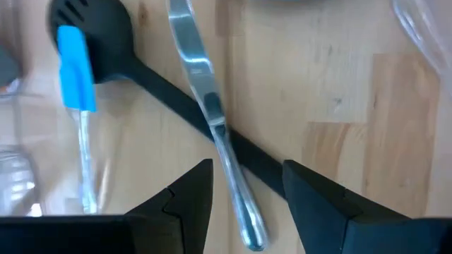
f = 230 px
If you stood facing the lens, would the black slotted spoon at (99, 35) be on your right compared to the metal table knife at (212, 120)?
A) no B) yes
B
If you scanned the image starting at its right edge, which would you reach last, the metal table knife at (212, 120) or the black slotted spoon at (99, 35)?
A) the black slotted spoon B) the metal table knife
A
